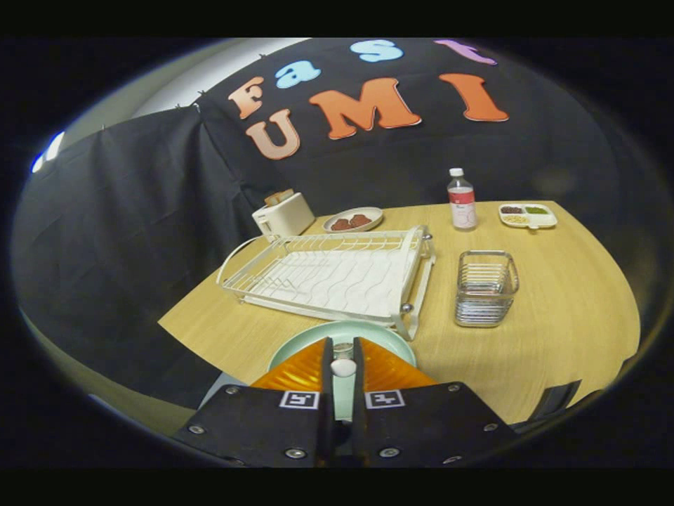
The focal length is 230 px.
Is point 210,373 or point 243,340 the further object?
point 210,373

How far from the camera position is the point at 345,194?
83.8 centimetres

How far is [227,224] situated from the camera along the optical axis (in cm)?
110.5

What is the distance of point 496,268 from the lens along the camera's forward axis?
0.28 metres

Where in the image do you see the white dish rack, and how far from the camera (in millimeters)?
[330, 278], 499 millimeters

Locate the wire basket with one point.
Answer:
(485, 289)

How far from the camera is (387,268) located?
0.47 m

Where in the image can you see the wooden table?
(554, 324)

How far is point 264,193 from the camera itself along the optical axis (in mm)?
1038

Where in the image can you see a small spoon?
(343, 365)

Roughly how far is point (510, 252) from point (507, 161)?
0.37 meters

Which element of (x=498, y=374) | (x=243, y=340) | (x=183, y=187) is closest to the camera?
(x=498, y=374)

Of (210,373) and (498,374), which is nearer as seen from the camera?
(498,374)

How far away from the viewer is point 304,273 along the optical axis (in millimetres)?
555

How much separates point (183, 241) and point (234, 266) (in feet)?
1.47

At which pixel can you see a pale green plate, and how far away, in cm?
[387,339], 29.3 cm

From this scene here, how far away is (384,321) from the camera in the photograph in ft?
0.90

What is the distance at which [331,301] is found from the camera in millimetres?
435

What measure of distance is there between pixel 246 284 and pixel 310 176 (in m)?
0.53

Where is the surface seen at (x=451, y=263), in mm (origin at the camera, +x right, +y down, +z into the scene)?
(234, 22, 428)

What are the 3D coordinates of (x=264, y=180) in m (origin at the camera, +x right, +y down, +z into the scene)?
(-0.335, -0.389, 0.984)

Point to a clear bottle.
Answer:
(463, 200)

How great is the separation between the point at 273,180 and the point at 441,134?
28.43 inches
